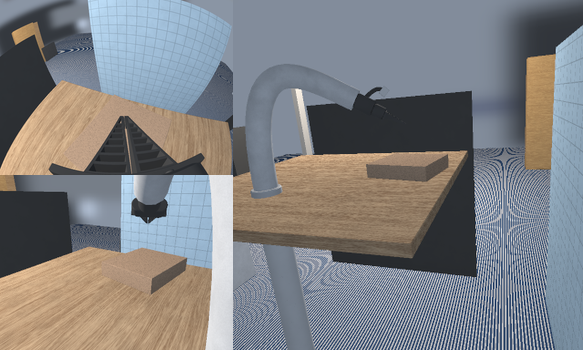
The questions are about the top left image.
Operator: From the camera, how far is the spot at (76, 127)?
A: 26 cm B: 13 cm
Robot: A
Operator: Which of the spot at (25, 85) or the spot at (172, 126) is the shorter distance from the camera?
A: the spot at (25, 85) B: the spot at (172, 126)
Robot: B
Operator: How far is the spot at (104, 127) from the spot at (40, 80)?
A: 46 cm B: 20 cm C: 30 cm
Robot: A
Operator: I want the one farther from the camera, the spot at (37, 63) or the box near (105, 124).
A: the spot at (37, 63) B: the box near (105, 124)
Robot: A
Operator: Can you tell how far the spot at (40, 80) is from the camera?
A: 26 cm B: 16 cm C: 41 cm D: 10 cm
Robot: C
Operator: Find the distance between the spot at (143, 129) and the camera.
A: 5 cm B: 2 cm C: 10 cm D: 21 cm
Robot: D
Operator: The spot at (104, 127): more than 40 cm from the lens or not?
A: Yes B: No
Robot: B
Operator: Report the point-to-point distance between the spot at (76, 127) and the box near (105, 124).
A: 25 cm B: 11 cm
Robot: B
